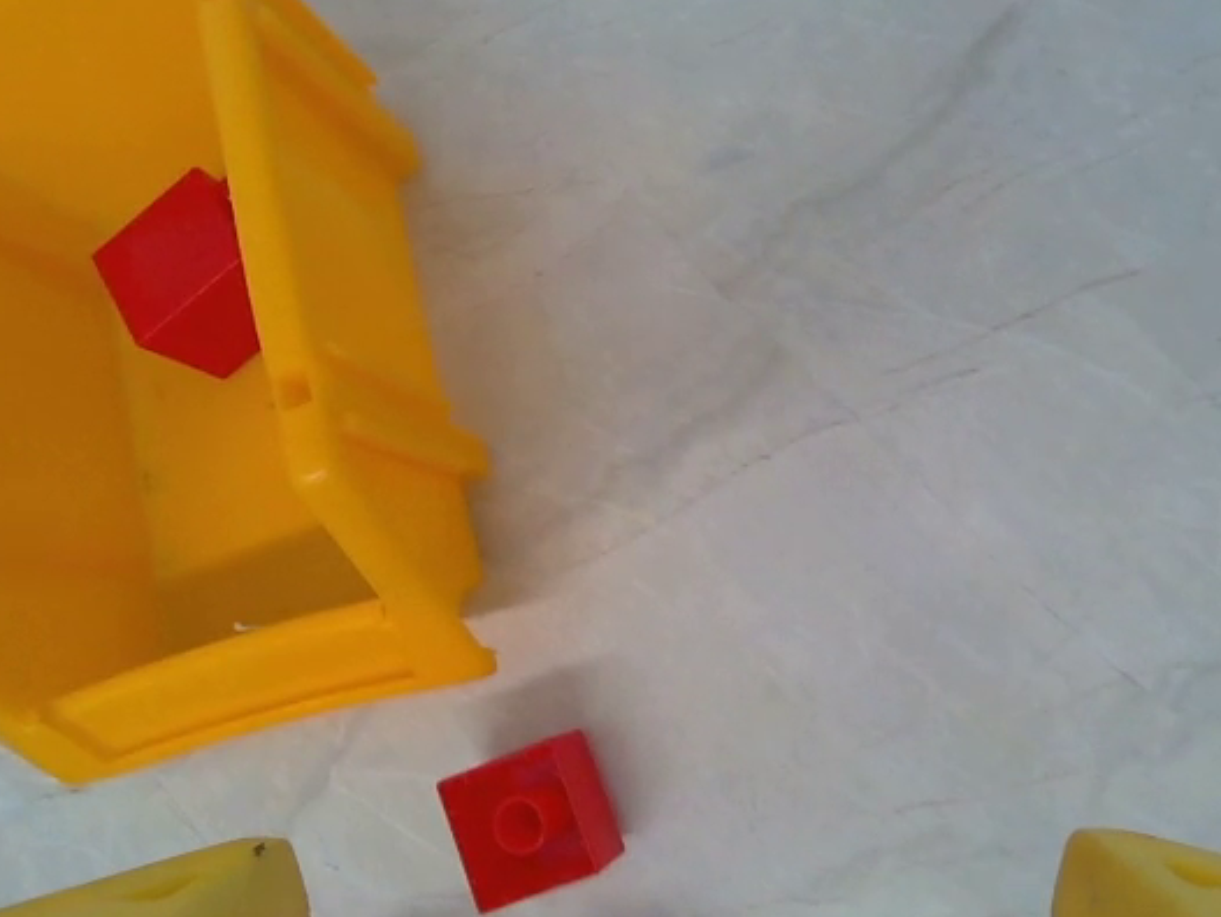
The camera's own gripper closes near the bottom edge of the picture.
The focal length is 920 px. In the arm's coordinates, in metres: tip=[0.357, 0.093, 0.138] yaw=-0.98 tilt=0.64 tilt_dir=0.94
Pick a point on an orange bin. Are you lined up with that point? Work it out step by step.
Orange bin: pixel (179, 558)
Spot straight below the gripper: (808, 759)
Offset right in the picture ≈ -0.176 m
Offset up in the picture ≈ 0.054 m
Picture right, in the arm's axes = (cos(yaw), sin(yaw)) = (cos(-0.98), sin(-0.98)) = (0.557, -0.830)
Picture up, in the arm's axes = (-sin(yaw), cos(yaw)) = (0.830, 0.557)
Move = offset right × picture right + offset up × picture up = -0.176 × (0.557, -0.830) + 0.054 × (0.830, 0.557) = (-0.053, 0.176) m
Goal = tip + move = (0.357, 0.093) + (-0.053, 0.176) = (0.304, 0.269) m
Distance to move = √((-0.053)² + 0.176²) = 0.184 m
Lined up (within 0.02 m)? 0.184 ≥ 0.02, so no
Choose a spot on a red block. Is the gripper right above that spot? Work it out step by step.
Red block: pixel (530, 816)
Spot straight below the gripper: (808, 759)
Offset right in the picture ≈ -0.061 m
Offset up in the picture ≈ -0.012 m
Picture right, in the arm's axes = (cos(yaw), sin(yaw)) = (cos(-0.98), sin(-0.98)) = (0.557, -0.830)
Picture up, in the arm's axes = (-sin(yaw), cos(yaw)) = (0.830, 0.557)
Move = offset right × picture right + offset up × picture up = -0.061 × (0.557, -0.830) + (-0.012) × (0.830, 0.557) = (-0.044, 0.044) m
Goal = tip + move = (0.357, 0.093) + (-0.044, 0.044) = (0.313, 0.137) m
Distance to move = √((-0.044)² + 0.044²) = 0.062 m
Lined up (within 0.02 m)? 0.062 ≥ 0.02, so no
